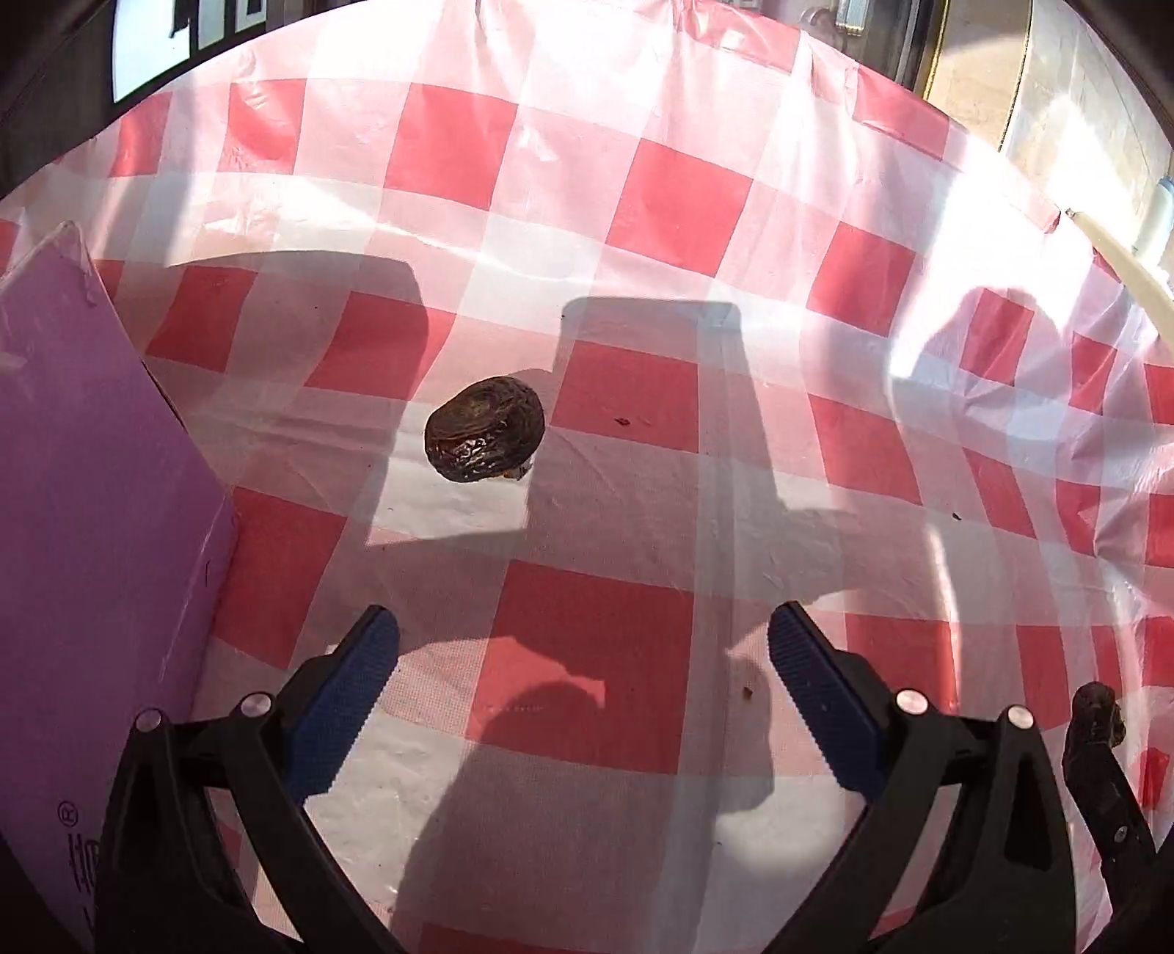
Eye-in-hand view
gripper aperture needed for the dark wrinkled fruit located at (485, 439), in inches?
Somewhere near 1.5 in.
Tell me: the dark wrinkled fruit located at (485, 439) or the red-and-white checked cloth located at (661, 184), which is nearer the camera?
The dark wrinkled fruit is closer.
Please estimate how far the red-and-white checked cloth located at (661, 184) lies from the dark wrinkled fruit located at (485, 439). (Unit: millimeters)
About 139 mm.
